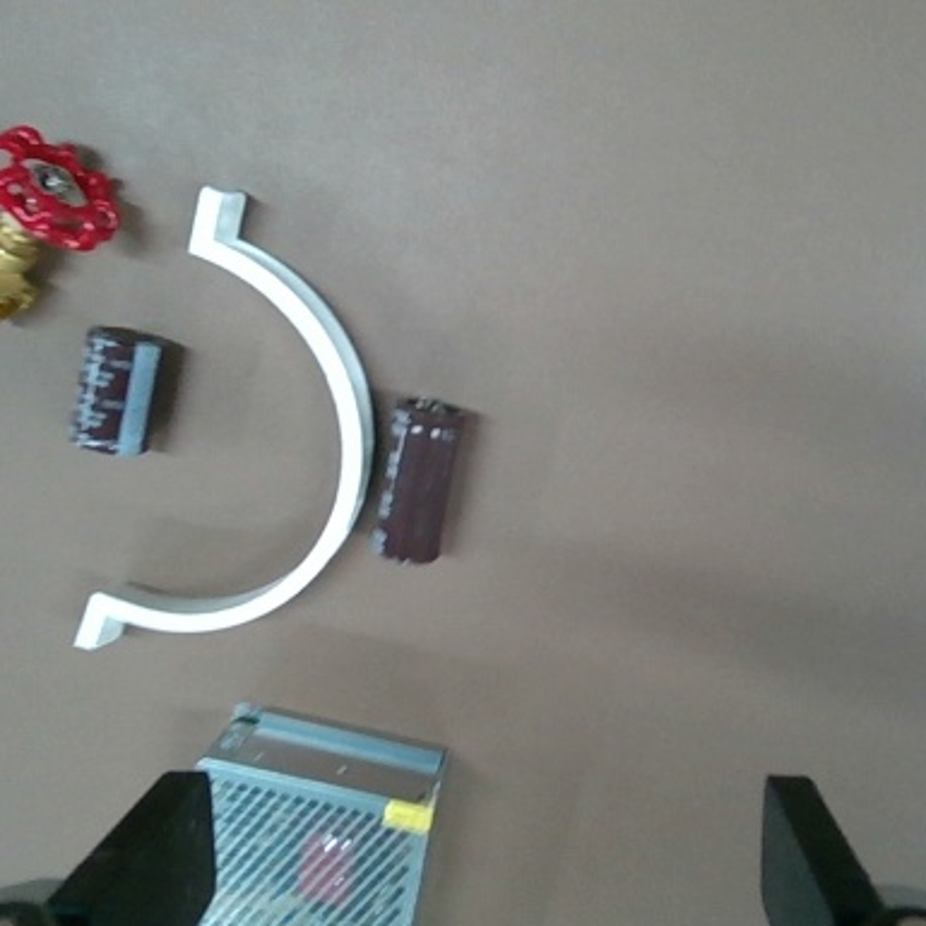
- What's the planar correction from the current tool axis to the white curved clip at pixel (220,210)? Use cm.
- 11.3cm left, then 14.4cm up
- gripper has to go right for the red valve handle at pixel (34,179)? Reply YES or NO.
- NO
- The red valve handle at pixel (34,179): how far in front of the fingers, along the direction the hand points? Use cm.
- about 18.2cm
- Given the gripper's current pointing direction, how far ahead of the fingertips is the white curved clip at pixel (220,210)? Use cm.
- about 19.8cm
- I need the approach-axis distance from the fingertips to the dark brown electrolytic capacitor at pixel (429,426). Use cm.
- about 19.8cm
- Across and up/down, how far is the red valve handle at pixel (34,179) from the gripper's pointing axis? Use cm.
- 17.4cm left, then 15.2cm up
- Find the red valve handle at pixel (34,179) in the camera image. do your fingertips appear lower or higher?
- lower
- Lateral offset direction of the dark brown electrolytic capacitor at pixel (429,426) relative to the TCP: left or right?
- left
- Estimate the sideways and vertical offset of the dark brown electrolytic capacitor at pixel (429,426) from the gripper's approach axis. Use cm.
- 3.5cm left, then 6.2cm up
